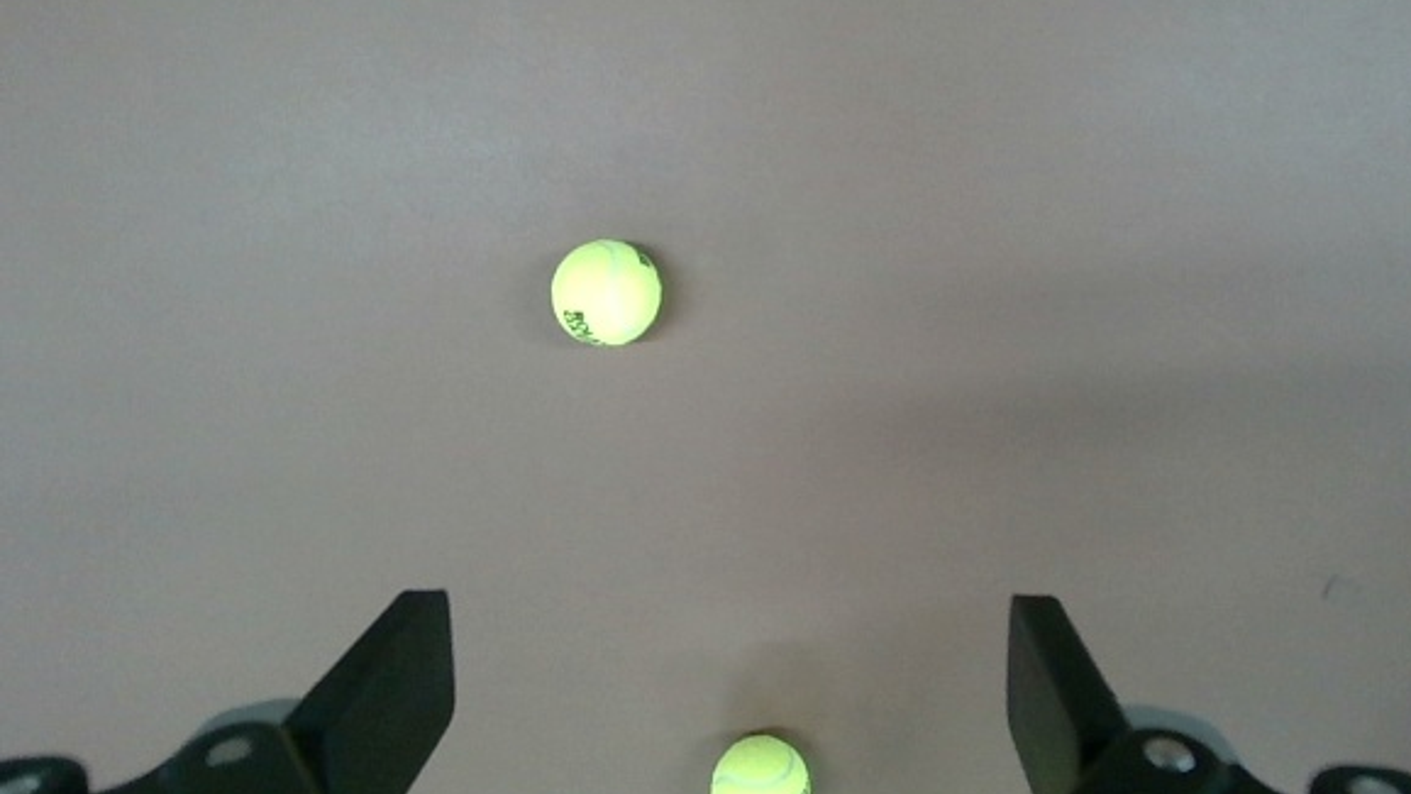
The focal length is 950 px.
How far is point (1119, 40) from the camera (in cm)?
62.8
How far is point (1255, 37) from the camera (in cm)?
63.0
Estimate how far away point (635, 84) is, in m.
0.63
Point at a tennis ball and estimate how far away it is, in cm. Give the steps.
Position in the image: (762, 787)
Edges: (711, 790), (809, 790)
Span in the image = 809 − 711 = 98 px
Actual span ≈ 6.6 cm
Distance from the camera = focal length × actual span / span in the image = 950 × 6.6 / 98 = 64.0 cm
